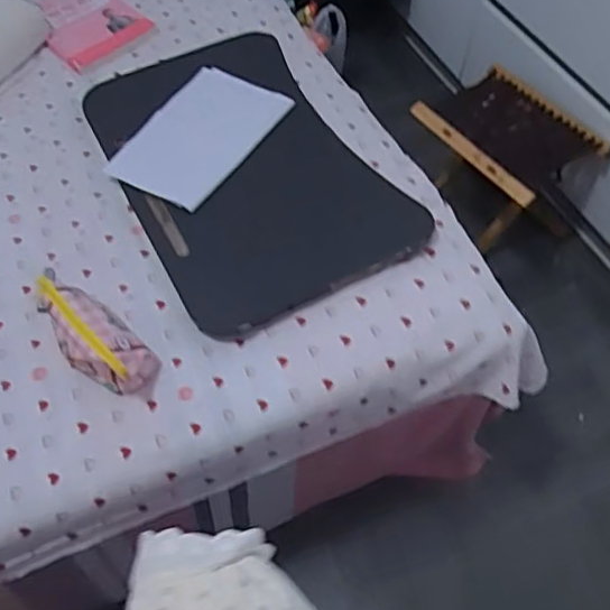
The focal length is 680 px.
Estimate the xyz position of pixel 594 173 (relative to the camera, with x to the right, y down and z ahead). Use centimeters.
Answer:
(65.6, -30.2, 155.3)

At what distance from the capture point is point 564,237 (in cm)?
170.1

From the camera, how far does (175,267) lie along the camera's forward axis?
1007 millimetres

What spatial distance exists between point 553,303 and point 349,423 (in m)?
0.88

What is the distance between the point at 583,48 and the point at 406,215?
1021 millimetres

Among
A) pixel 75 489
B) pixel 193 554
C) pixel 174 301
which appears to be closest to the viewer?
pixel 193 554

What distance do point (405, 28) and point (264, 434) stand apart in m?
1.67

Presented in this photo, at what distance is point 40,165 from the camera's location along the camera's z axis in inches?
43.60

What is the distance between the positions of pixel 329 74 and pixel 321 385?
671 millimetres

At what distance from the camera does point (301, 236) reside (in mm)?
1051

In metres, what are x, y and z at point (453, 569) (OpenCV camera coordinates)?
(0.285, 0.504, 1.398)

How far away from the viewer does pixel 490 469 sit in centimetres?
148.9

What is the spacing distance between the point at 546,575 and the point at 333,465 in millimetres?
459

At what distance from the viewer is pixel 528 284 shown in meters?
1.70

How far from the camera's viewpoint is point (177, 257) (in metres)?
1.01

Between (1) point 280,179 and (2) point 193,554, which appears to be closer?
(2) point 193,554

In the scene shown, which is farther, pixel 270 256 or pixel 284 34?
pixel 284 34

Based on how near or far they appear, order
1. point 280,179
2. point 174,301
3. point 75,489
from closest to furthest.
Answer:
point 75,489 < point 174,301 < point 280,179

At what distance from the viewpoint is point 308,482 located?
4.205 feet

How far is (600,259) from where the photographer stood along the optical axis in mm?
1661

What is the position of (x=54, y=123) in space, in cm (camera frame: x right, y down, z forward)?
(-44.0, -31.8, 115.1)

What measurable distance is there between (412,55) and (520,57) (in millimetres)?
383
